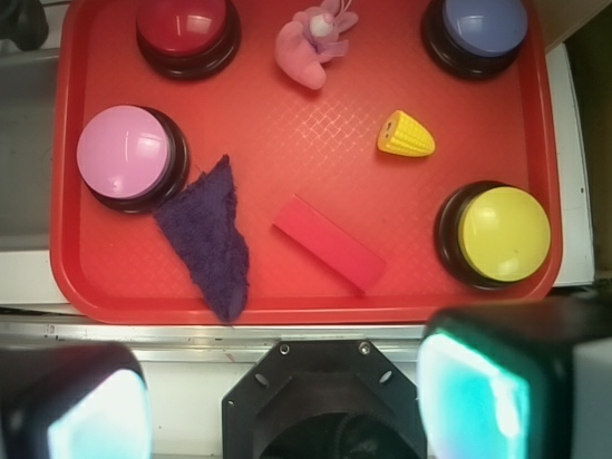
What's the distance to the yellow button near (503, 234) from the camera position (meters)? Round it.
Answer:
0.27
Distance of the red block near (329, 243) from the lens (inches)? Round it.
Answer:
11
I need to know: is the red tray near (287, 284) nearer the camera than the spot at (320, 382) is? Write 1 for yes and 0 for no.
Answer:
0
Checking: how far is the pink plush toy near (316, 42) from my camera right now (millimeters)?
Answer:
280
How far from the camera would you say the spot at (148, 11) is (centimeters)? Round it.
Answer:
27
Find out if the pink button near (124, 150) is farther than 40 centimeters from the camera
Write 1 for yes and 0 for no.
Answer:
0
